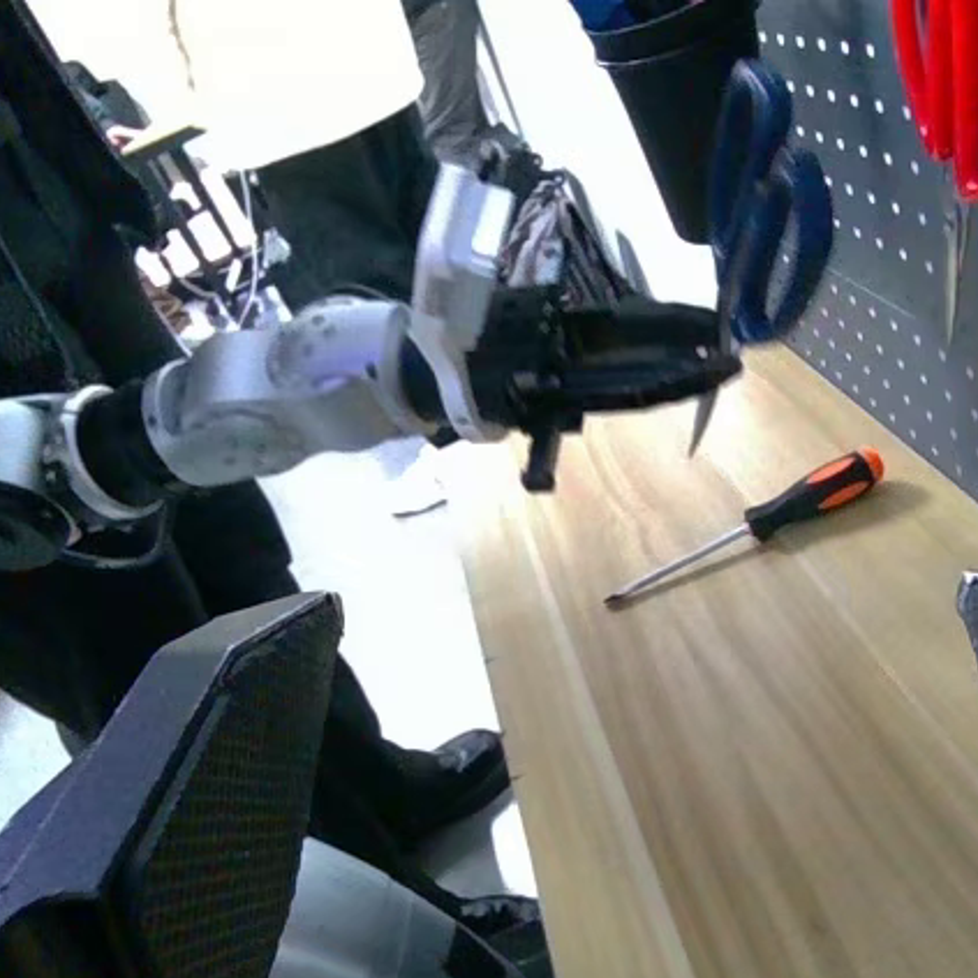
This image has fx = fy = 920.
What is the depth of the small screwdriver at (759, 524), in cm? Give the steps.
Physical size ≈ 17.8 cm
Edge pixels: (609, 605), (881, 460)
Size in the image = √((881 - 609)² + (605 - 460)²) = 308 px
Depth = focal length × physical size / size in the image = 920 × 17.8 / 308 = 53.2 cm
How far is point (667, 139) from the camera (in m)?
0.438
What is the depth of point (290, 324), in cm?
41.8
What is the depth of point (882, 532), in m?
0.503
